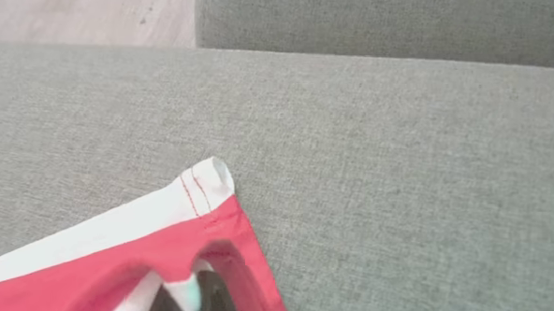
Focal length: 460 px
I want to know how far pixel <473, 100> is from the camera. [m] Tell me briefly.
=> About 0.196 m from the camera.
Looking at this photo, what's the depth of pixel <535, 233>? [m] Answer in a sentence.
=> I'd say 0.154 m.
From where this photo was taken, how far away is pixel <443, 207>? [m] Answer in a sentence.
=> It's 0.165 m away.
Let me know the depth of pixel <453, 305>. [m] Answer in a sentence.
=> The depth is 0.142 m.
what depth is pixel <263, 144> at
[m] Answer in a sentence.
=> The depth is 0.199 m.
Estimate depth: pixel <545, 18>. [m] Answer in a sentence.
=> It's roughly 0.309 m from the lens.
